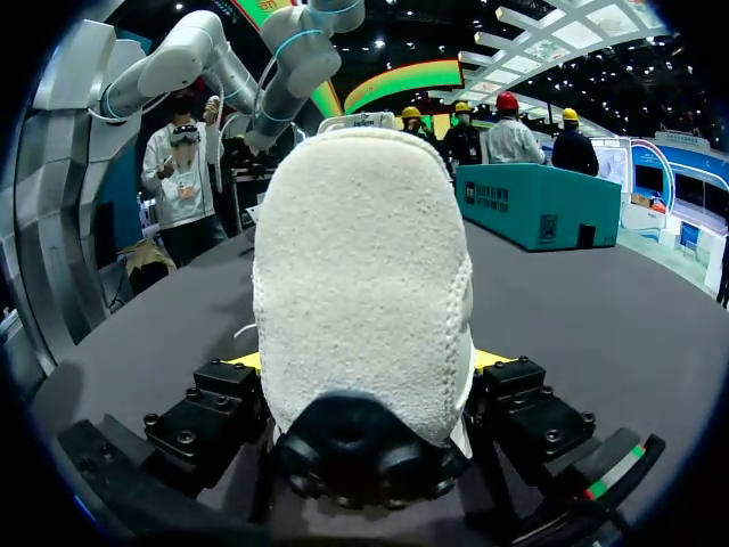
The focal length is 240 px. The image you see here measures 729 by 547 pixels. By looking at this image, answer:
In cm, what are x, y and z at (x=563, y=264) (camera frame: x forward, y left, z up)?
(27.0, -28.2, -0.4)

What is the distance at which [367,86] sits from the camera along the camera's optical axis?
5.774m

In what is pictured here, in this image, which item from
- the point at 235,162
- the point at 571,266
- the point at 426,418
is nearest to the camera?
the point at 426,418

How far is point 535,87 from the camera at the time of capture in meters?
4.443

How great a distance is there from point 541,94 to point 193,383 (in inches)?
341.82

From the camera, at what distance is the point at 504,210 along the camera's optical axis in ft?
1.310

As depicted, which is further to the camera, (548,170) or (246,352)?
(548,170)

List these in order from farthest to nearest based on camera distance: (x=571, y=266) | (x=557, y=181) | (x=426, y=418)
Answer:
(x=557, y=181) → (x=571, y=266) → (x=426, y=418)

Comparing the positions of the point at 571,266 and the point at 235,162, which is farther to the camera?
the point at 235,162

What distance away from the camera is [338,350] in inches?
2.13

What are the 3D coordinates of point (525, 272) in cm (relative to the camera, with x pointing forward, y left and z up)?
(25.9, -19.6, -1.3)

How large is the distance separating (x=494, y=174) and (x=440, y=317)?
463 millimetres

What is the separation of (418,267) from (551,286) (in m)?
0.256

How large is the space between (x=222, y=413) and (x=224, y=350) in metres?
0.131

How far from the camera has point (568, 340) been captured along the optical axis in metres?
0.134

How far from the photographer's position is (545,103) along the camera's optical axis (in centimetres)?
480.4

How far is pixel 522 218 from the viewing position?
34.3cm

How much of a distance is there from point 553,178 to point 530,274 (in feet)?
0.567

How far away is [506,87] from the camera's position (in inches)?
193.90

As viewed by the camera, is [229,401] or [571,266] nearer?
[229,401]

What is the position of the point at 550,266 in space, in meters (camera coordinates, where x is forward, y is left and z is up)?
(0.272, -0.255, -0.005)

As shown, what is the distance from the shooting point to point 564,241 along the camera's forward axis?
32.0 cm

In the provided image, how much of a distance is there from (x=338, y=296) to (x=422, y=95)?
775.9 cm
